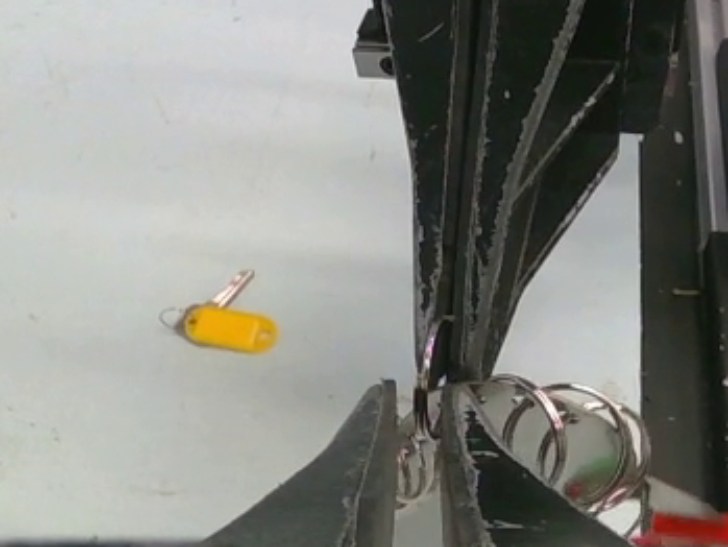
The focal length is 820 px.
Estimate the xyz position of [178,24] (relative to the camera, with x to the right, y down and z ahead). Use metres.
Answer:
(-0.130, -0.175, 0.593)

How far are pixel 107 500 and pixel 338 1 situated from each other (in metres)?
0.388

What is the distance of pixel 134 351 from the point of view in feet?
1.420

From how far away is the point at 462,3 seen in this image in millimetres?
146

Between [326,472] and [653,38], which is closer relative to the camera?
[326,472]

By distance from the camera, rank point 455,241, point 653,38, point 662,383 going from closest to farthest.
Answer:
1. point 455,241
2. point 653,38
3. point 662,383

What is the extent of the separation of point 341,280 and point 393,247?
3.7cm

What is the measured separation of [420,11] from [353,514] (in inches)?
3.76

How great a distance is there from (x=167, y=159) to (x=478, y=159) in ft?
1.297

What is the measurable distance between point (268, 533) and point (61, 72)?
54.7cm

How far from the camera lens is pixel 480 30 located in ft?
0.481

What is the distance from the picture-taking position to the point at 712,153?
1.605ft

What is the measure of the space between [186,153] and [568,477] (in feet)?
1.322

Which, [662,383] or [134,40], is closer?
[662,383]

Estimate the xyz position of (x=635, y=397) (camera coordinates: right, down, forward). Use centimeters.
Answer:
(13.6, 6.2, 39.6)

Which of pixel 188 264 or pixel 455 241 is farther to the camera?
pixel 188 264

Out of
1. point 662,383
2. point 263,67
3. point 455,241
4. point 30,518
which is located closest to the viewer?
point 455,241

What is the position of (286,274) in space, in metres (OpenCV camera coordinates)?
(-0.042, 0.001, 0.459)

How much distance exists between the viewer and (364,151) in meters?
0.512

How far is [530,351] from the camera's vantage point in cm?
41.9

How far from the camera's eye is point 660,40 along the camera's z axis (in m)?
0.175

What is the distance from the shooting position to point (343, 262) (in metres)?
0.462

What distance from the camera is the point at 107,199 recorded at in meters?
0.498
